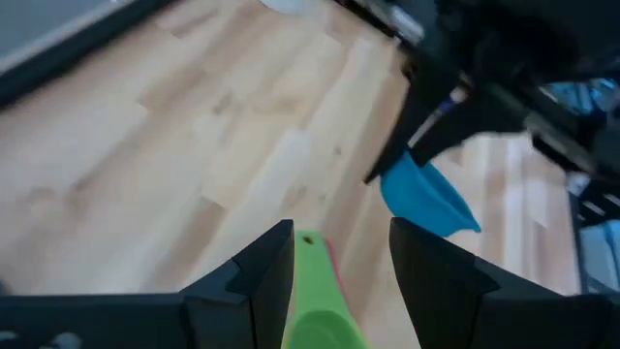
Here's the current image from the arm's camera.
the green cup offset from fingertips: Left: 0.1 centimeters, then down: 14.7 centimeters, then forward: 10.2 centimeters.
